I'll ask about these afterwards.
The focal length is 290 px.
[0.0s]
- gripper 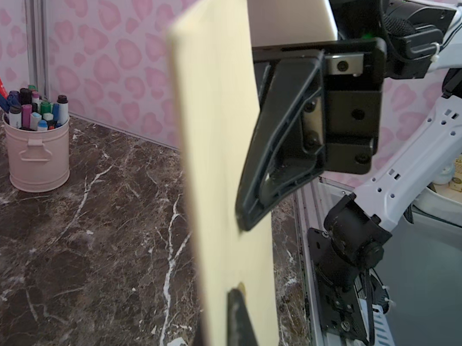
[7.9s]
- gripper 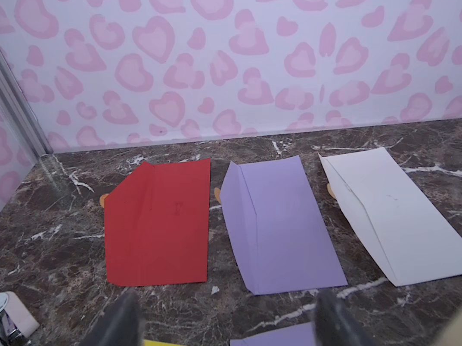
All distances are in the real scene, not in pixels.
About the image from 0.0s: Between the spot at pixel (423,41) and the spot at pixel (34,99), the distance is 52.5 cm.
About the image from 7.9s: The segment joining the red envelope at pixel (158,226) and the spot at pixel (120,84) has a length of 27.7 cm.
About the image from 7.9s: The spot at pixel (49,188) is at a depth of 51.7 cm.
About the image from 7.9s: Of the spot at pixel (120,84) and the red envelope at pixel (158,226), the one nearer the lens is the red envelope at pixel (158,226).
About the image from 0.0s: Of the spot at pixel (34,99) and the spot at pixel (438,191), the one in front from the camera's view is the spot at pixel (34,99).
